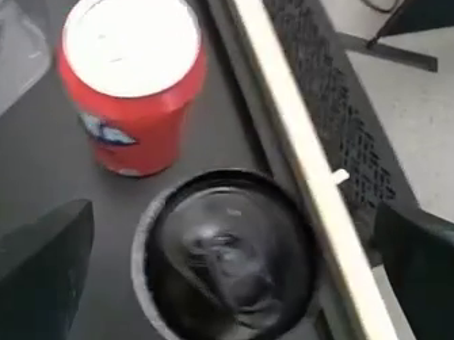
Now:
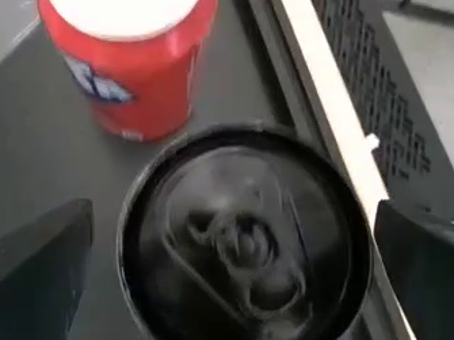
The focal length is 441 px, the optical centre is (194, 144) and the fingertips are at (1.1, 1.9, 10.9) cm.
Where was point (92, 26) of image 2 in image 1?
[104, 86]
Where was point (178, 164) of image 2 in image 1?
[180, 197]
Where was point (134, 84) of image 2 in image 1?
[136, 132]
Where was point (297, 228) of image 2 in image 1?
[269, 245]
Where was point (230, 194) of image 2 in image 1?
[218, 220]
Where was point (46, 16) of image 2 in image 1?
[66, 77]
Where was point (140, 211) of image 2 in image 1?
[153, 231]
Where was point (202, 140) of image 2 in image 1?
[197, 180]
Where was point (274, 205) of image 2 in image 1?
[254, 229]
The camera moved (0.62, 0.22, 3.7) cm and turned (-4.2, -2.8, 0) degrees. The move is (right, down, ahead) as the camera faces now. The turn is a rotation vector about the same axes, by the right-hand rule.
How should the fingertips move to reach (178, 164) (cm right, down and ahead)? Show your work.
In image 1: (180, 197)
Lens distortion: small
Without the rotation = (180, 197) rotated by (4.2, 2.8, 0) degrees = (202, 164)
Shift in x = 202 - 178 = 24 px
Pixels from centre = 202 - 194 = 8 px
Depth = (focal length * move right - pixels from centre * move ahead) / shift = (441 * 0.62 - 8 * 3.7) / 24 = (273.42 - 29.6) / 24 = 243.82 / 24 = 10.2 cm
Right of the camera = (x - centre x) * depth / focal length = (178 - 194) * 10.2 / 441 = -0.4 cm
Down from the camera = (y - centre y) * depth / focal length = (164 - 144) * 10.2 / 441 = 0.5 cm
From the fingertips = (right, down, depth) - fingertips = (-0.4, 0.5, 10.2) - (1.1, 1.9, 10.9) = (-1.5, -1.4, -0.7) cm
Would the fingertips close on that exact spot? maybe
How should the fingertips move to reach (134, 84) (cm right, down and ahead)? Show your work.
In image 1: (136, 132)
Lens distortion: small
Without the rotation = (136, 132) rotated by (4.2, 2.8, 0) degrees = (158, 100)
Shift in x = 158 - 134 = 24 px
Pixels from centre = 158 - 194 = -36 px
Depth = (focal length * move right - pixels from centre * move ahead) / shift = (441 * 0.62 - (-36) * 3.7) / 24 = (273.42 - (-133.2)) / 24 = 406.62 / 24 = 16.9 cm
Right of the camera = (x - centre x) * depth / focal length = (134 - 194) * 16.9 / 441 = -2.3 cm
Down from the camera = (y - centre y) * depth / focal length = (84 - 144) * 16.9 / 441 = -2.3 cm
From the fingertips = (right, down, depth) - fingertips = (-2.3, -2.3, 16.9) - (1.1, 1.9, 10.9) = (-3.4, -4.2, 6.0) cm
Would the fingertips close on that exact spot? no
